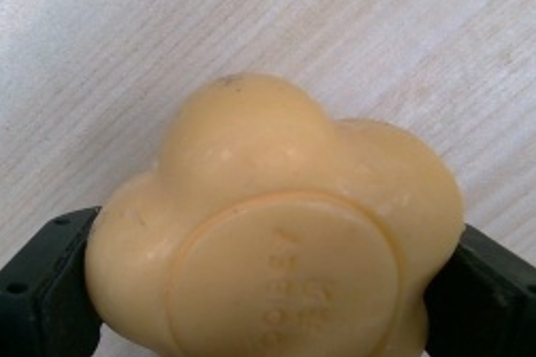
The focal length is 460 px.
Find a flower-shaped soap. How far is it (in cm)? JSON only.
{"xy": [271, 247], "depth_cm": 7.1}
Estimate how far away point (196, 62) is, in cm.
11.5
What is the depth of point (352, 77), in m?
0.118
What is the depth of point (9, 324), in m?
0.069
